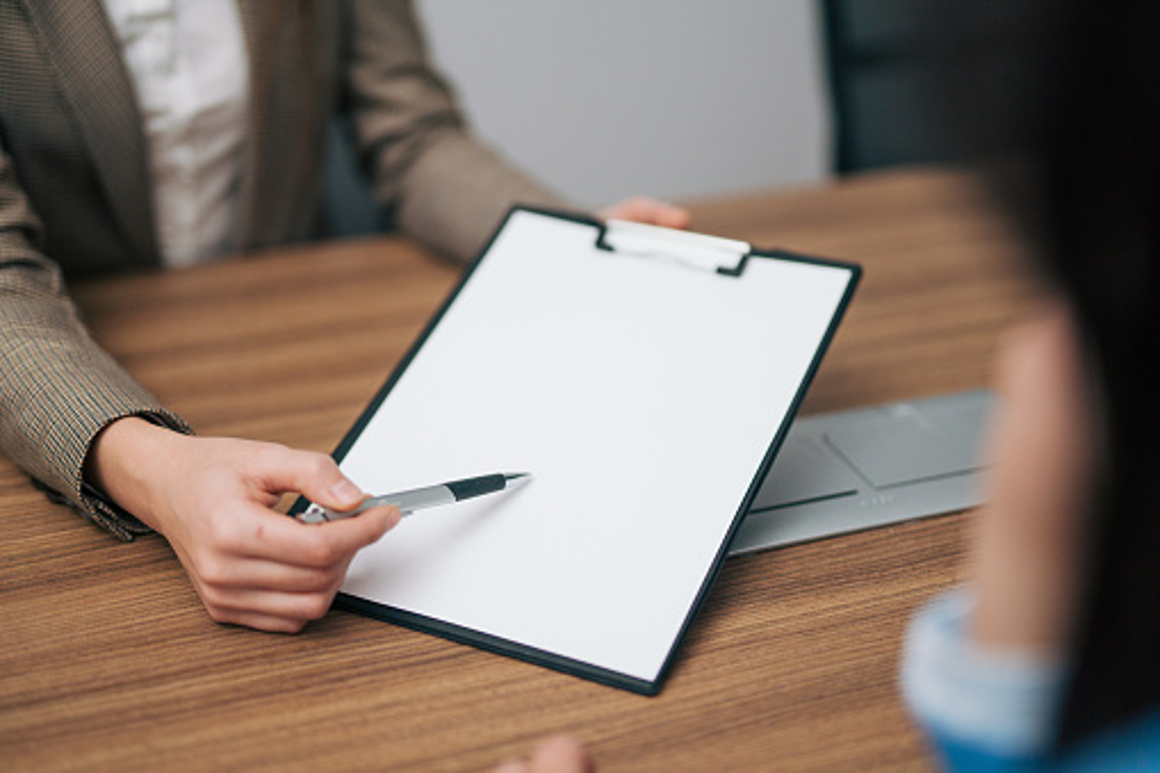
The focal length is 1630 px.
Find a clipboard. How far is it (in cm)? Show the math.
Position in the image: (593, 432)
Edge pixels: (415, 628), (753, 254)
Span in the image = sqrt((753 - 415)**2 + (628 - 254)**2) = 504 px
Real span ~ 27.7 cm
Distance = focal length * real span / span in the image = 1630 * 27.7 / 504 = 89.6 cm
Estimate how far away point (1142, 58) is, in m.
0.539
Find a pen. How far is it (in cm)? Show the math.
Position in the image: (427, 495)
Edge pixels: (299, 518), (529, 477)
Span in the image = sqrt((529 - 299)**2 + (518 - 477)**2) = 234 px
Real span ~ 12.2 cm
Distance = focal length * real span / span in the image = 1630 * 12.2 / 234 = 85.0 cm
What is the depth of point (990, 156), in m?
0.557
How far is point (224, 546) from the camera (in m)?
0.813
